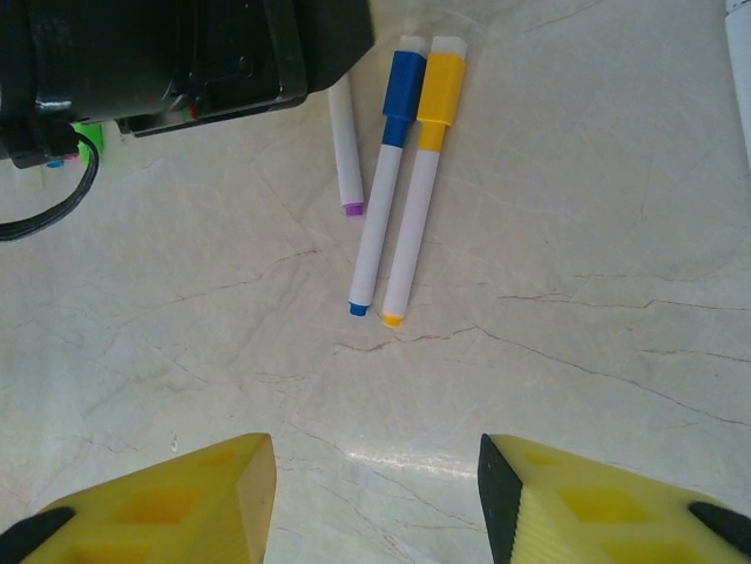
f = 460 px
Horizontally, the gripper falls on this side of the yellow cap at (441, 82) in the photo: left
In image coordinates, the gripper lies on the following side of the blue cap at (405, 80): left.
The vertical direction in the image that takes the gripper toward the purple-tipped pen at (345, 147) is up.
